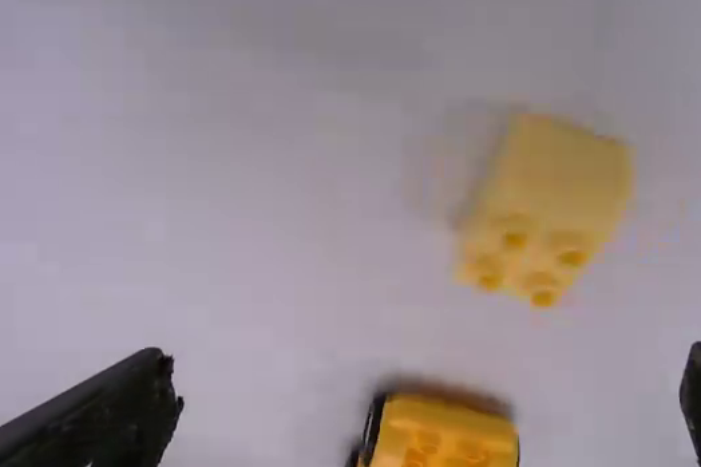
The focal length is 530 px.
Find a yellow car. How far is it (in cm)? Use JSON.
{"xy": [427, 448], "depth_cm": 19.6}
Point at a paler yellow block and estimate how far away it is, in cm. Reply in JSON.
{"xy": [554, 192], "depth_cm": 12.7}
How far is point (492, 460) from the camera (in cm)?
19.7
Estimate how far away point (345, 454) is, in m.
0.248
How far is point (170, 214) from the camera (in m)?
0.165
